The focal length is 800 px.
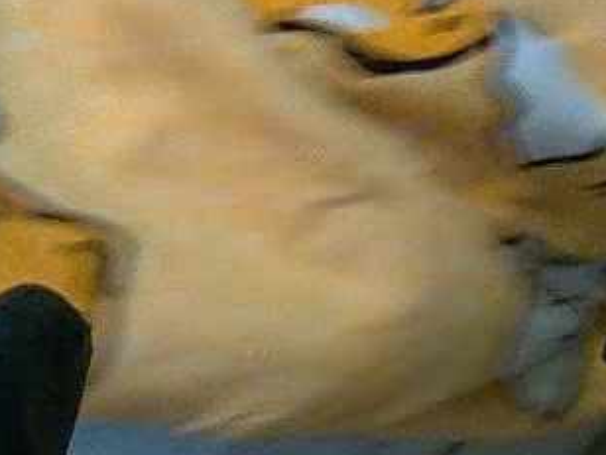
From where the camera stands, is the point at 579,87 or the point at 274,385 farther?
the point at 579,87

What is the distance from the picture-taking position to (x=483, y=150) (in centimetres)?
37.4

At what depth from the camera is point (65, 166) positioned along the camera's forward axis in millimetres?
351

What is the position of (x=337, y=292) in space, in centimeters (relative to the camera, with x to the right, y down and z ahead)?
(1.5, 2.9, 34.5)

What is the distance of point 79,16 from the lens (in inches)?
14.58

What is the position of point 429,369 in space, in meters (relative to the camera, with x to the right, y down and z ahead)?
(0.060, 0.067, 0.372)

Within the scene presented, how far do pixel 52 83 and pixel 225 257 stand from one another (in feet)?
0.386

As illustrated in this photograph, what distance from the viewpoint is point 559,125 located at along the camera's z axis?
15.39 inches

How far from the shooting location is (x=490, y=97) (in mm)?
372

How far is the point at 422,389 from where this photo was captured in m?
0.374

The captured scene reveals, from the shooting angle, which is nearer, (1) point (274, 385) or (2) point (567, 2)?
(1) point (274, 385)

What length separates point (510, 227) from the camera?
39.8cm

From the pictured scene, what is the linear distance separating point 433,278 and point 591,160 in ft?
0.338

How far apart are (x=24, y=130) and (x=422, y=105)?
0.594ft

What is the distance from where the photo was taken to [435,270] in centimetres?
37.0

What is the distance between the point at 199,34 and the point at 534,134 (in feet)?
0.536

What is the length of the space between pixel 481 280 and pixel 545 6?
160 millimetres

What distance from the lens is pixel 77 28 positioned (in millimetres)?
370

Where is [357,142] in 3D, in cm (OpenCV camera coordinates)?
(2.5, -3.9, 36.8)

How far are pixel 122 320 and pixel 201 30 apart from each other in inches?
5.34
